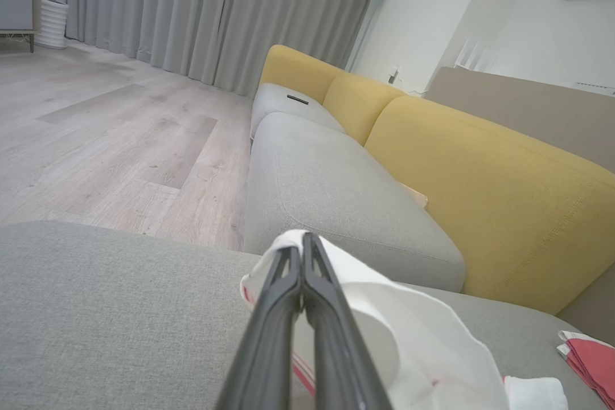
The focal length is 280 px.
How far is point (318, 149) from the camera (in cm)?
101.7
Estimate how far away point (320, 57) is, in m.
3.29
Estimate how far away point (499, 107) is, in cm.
118.3
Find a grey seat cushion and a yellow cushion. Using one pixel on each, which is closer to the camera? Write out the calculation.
Grey seat cushion: at (323, 191), depth ≈ 71.6 cm
Yellow cushion: at (538, 214), depth ≈ 64.7 cm
Depths: 64.7 < 71.6
Closer: yellow cushion
